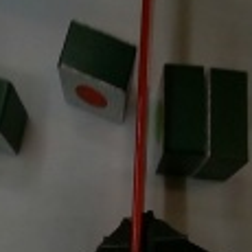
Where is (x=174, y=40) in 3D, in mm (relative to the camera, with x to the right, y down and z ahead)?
(31, -41, 226)

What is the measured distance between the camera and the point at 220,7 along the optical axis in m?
0.232

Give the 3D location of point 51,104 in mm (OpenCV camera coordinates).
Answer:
(-46, -10, 214)

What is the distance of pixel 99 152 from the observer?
0.681 feet

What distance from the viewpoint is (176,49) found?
0.738 ft

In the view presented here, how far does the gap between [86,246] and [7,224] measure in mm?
47

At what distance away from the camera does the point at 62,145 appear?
0.208 meters

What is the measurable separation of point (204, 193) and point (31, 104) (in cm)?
11.3

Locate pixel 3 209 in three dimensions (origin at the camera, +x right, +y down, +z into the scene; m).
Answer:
(-0.072, 0.037, 0.200)

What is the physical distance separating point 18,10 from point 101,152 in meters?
0.089

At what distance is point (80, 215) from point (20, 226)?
3.5 centimetres

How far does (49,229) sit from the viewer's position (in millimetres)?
197

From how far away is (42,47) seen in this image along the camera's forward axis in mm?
223

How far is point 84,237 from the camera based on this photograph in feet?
0.643

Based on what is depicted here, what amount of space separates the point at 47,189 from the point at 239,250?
11.8 centimetres

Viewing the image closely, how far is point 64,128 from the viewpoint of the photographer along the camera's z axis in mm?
211

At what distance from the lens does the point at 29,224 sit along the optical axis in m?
0.198
